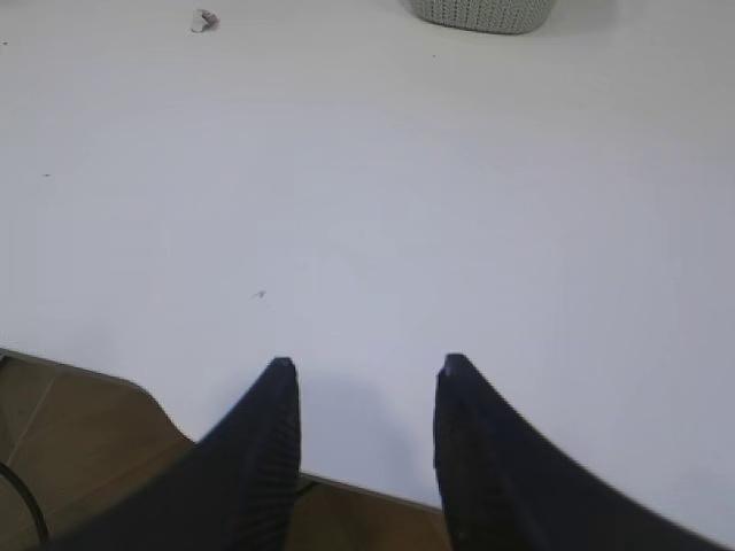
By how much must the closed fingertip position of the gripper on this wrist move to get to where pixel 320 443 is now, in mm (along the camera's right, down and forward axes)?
(-26, 80, 191)

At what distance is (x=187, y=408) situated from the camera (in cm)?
32.3

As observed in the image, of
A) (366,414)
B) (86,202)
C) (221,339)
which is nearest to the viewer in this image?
(366,414)

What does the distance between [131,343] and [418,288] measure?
0.18 metres

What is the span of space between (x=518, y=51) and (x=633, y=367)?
0.28 m

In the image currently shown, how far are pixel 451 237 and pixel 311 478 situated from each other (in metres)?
0.18

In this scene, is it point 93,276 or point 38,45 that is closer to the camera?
point 93,276

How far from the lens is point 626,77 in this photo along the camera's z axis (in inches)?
18.28

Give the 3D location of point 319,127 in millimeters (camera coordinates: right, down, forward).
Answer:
(-39, -97, 436)

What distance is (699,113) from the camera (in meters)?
0.44

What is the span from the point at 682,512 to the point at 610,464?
0.04m

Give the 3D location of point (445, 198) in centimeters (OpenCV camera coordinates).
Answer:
(5.4, -3.9, 40.0)

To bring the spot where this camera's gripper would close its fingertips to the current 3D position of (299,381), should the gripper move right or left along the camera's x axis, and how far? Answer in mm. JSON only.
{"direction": "left", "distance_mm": 40}

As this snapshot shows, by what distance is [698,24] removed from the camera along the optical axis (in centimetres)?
49.9

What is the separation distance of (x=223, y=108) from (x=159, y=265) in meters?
0.15

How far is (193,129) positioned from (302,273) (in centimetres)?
15.7

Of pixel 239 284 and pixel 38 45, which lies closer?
pixel 239 284

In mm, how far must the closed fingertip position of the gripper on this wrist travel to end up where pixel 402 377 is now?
217

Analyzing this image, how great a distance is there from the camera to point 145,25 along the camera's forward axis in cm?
50.0

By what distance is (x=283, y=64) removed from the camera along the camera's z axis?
1.555ft

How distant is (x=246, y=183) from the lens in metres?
0.41

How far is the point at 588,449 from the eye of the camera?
0.31 meters

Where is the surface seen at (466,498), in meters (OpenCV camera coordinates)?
(0.016, 0.041, 0.094)

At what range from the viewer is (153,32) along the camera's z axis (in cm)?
49.5

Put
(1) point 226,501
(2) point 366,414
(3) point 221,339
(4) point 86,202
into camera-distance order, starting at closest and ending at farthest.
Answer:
(1) point 226,501, (2) point 366,414, (3) point 221,339, (4) point 86,202

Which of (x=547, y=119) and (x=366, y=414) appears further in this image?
(x=547, y=119)

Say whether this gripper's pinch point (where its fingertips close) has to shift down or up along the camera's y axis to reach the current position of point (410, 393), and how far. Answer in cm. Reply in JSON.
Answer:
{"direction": "down", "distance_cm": 5.6}
